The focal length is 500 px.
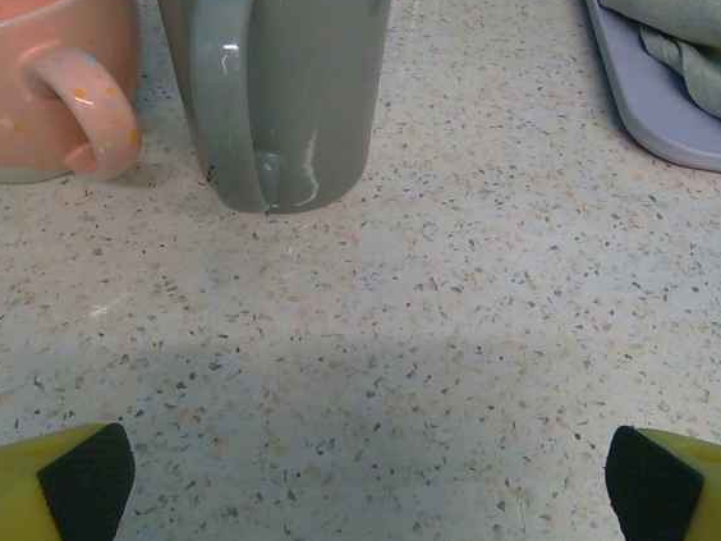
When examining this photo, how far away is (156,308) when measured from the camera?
0.590 feet

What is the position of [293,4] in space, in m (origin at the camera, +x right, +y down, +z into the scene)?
(-0.018, -0.071, 0.132)

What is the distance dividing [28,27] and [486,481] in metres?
0.190

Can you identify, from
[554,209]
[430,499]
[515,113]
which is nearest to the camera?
[430,499]

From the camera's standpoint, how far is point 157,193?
21.2 centimetres

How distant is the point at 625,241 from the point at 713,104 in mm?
120

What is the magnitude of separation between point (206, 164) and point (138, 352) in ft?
0.238

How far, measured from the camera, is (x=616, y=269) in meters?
0.208

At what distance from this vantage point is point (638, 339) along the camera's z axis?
0.618 ft

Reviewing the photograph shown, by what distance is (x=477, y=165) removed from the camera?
0.239 meters

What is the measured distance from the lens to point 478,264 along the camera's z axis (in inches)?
8.04

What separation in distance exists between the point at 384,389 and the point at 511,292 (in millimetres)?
67

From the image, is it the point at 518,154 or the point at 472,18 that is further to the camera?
the point at 472,18

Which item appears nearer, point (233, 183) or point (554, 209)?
point (233, 183)

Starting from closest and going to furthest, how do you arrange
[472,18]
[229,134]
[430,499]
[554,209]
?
[229,134]
[430,499]
[554,209]
[472,18]

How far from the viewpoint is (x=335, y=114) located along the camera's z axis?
0.572ft

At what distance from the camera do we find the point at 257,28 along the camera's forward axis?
0.435 ft

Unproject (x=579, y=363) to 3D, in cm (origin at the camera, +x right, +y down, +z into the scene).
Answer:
(8.0, 3.4, 18.0)

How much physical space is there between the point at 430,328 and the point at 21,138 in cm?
15.5

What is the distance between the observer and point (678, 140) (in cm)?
25.9

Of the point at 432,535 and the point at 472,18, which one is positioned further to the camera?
the point at 472,18

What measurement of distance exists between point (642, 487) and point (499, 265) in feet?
0.407

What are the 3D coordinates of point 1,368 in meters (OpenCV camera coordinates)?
(-0.118, 0.032, 0.162)
